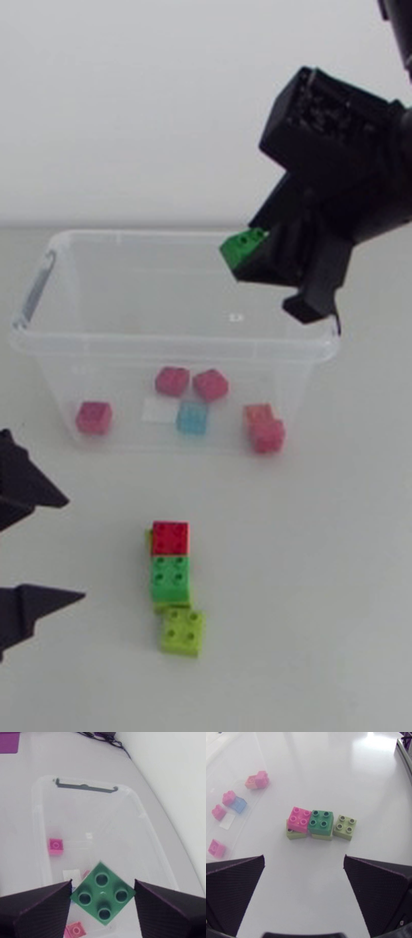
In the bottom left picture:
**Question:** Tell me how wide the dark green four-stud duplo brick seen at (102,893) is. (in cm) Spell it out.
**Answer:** four centimetres

